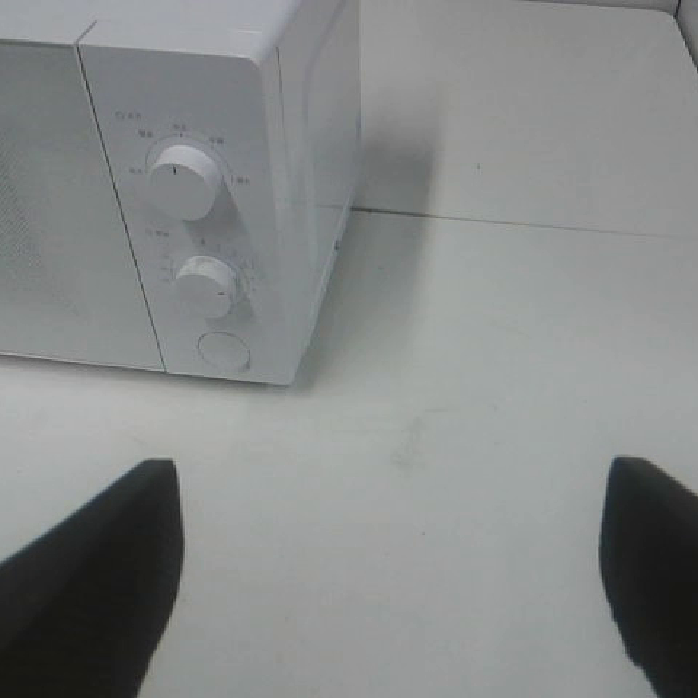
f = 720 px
From the end effector fingertips to the knob at [207, 282] it is 33.2 centimetres.
The along-axis distance from the fingertips to the round button at [223, 349] works out to 35.3 centimetres.
